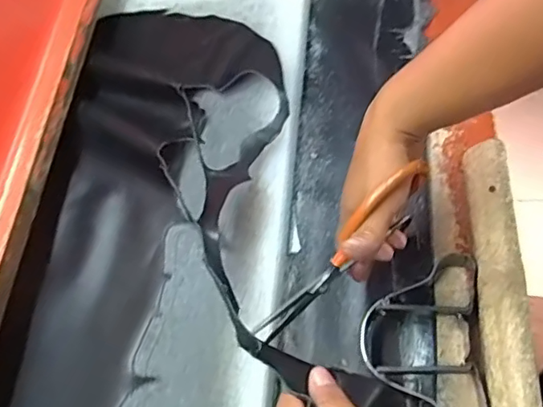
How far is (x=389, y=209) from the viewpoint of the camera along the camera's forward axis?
15.37 inches

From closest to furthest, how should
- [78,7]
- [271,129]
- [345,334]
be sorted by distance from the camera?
[345,334]
[271,129]
[78,7]

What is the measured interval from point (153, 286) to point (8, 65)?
35.4 centimetres

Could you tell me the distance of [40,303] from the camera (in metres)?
0.594

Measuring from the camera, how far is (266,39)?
2.223 feet

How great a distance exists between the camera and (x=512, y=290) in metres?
0.444

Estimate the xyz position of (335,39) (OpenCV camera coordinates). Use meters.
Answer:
(0.081, -0.205, 0.695)

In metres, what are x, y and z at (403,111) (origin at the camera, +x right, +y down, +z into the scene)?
(0.097, -0.068, 0.401)

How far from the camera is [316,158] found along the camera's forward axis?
629 millimetres

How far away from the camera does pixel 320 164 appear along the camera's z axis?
24.52 inches

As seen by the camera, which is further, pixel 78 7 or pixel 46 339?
pixel 78 7

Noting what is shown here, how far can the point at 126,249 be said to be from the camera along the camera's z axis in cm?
59.1

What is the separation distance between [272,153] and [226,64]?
131 mm

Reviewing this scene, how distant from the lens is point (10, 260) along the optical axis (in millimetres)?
539

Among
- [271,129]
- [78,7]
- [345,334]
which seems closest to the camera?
[345,334]

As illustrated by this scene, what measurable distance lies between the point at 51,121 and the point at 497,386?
492 mm

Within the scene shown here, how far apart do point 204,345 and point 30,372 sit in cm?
16.7

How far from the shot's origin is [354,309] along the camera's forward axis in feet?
1.730

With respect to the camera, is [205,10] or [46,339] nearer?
[46,339]

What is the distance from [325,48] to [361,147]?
316mm

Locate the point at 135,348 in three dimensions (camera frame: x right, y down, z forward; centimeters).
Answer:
(-12.1, 13.2, 52.4)

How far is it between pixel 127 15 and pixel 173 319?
16.47 inches

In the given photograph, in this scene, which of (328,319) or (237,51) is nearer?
(328,319)
